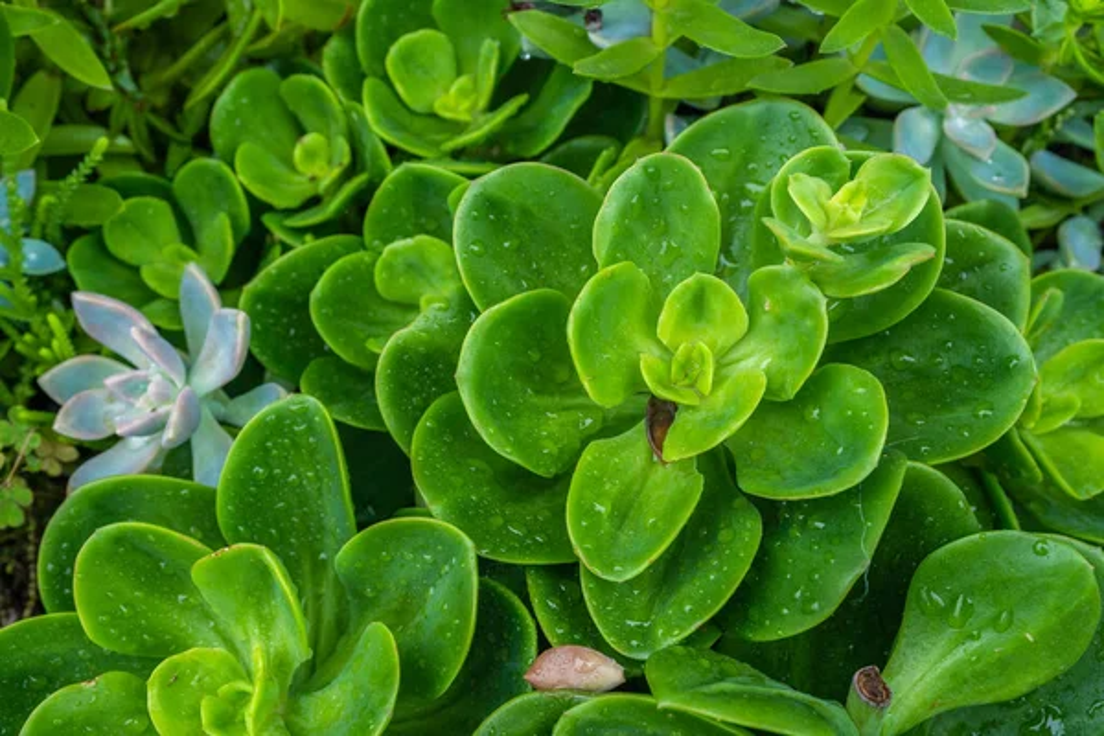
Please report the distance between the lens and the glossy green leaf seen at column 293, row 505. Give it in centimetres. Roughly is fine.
46
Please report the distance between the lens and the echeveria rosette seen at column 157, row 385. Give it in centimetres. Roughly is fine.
51
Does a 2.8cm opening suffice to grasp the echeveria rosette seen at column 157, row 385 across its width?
No.
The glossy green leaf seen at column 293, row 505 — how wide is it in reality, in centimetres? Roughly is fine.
3
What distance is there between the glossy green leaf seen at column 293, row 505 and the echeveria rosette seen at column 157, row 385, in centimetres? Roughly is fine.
8
